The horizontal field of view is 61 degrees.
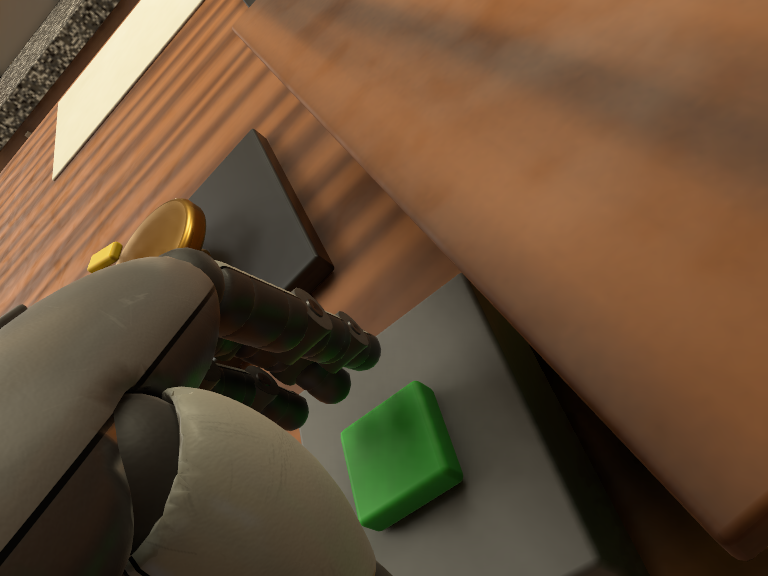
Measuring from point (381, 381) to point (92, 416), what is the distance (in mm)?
149

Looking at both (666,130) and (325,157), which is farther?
(325,157)

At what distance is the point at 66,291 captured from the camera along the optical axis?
90 mm

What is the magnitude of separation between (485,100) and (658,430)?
3.97 inches

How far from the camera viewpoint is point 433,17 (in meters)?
0.209

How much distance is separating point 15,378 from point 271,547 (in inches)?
1.32

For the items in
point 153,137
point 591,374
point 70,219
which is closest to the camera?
point 591,374

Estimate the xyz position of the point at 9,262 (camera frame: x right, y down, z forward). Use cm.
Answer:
(-41.4, -2.8, 71.3)

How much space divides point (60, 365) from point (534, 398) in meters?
0.140

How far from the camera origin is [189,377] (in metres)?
0.091

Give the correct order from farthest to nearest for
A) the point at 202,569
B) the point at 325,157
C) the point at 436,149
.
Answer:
1. the point at 325,157
2. the point at 436,149
3. the point at 202,569

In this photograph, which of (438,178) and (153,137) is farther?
(153,137)

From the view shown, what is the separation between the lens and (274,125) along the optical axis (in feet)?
1.443

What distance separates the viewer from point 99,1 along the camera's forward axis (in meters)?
1.269

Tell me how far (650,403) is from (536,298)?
0.031 meters

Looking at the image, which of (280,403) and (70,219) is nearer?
(280,403)

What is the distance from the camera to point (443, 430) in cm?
18.2

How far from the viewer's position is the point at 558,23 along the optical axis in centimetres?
16.6

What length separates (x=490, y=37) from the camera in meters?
0.182

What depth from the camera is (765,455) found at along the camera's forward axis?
0.284ft

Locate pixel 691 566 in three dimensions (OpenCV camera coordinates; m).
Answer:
(0.078, 0.070, 0.163)

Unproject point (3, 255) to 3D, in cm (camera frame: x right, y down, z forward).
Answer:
(-43.9, -3.7, 74.4)

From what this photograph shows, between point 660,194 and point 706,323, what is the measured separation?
0.095 feet
